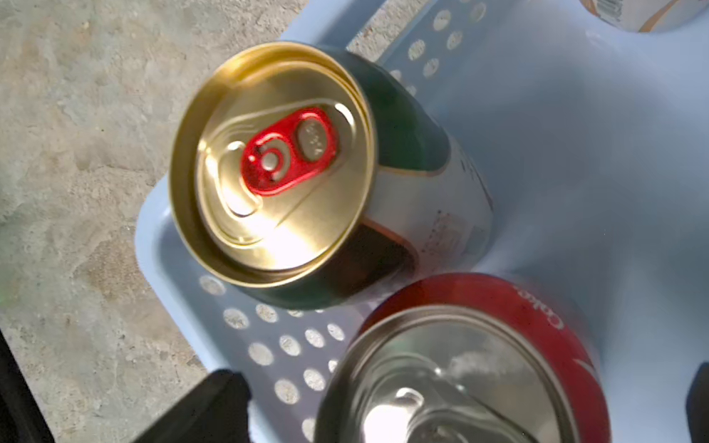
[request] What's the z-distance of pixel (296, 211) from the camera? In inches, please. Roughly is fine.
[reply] That's 5in.
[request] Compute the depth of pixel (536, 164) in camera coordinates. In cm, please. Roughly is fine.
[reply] The depth is 20cm.
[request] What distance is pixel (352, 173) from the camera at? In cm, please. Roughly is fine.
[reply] Approximately 11cm.
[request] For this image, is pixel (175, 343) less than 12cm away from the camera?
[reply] nope
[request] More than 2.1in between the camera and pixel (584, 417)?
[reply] yep
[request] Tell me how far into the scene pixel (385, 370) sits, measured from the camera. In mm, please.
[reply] Depth: 104mm.
